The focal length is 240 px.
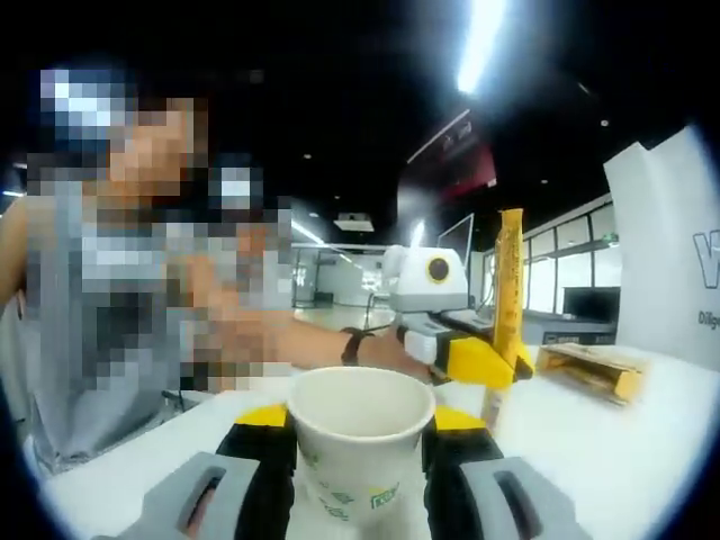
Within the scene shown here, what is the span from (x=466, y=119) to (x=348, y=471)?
828 mm

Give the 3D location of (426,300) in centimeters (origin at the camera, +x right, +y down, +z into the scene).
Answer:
(6.1, 0.8, 20.7)

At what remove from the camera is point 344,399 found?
116mm

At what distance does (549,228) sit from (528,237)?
2.123 ft

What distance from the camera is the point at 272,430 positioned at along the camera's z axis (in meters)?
0.079

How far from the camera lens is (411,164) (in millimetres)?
882

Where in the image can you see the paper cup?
[360,433]

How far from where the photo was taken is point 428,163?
76.4cm

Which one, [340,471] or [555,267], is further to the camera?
[555,267]

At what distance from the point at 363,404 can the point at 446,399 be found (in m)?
0.191

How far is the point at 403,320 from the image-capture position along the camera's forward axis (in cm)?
19.7

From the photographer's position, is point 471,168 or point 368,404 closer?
point 368,404

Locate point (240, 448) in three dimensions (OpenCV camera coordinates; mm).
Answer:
(-42, 55, 62)

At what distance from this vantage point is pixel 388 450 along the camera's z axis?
7.0 cm

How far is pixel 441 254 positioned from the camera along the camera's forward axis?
0.699 feet

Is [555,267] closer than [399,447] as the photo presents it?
No

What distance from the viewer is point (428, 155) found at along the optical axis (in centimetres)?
76.0

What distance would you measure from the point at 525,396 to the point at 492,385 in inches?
8.77
